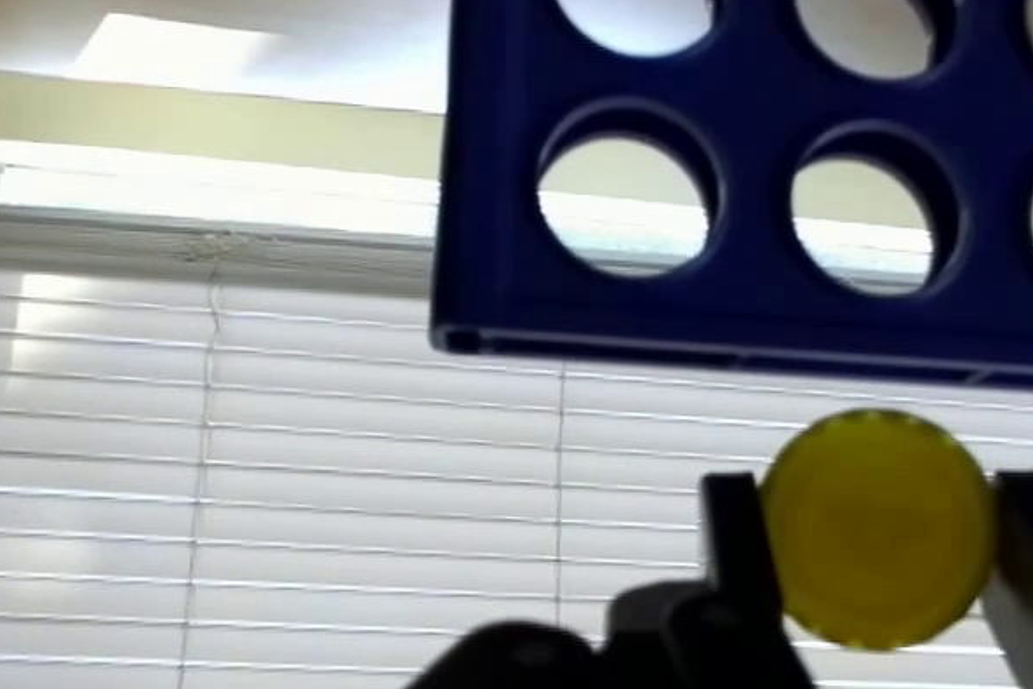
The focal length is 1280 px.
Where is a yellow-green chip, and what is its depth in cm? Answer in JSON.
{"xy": [873, 489], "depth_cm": 16.0}
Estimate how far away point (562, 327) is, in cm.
16.6
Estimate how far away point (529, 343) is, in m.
0.169
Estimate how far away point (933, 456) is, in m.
0.160
